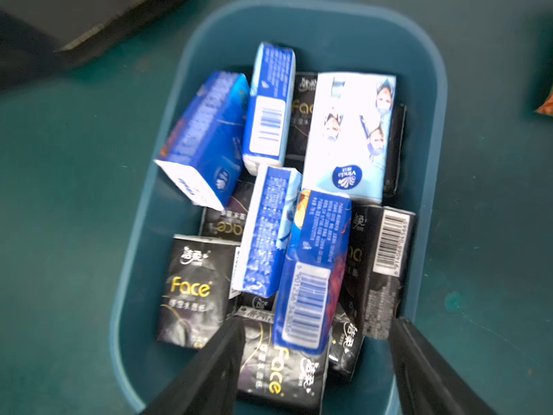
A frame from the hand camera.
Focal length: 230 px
required lateral move for the pocket tissues = Right.
fingertip move to the storage box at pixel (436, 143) = 7.1 cm to the right, 5.8 cm up, 6.8 cm forward.
forward gripper travel left to the pocket tissues = 8.9 cm.
the pocket tissues above/below tool axis (wrist cam) = 5.9 cm up.
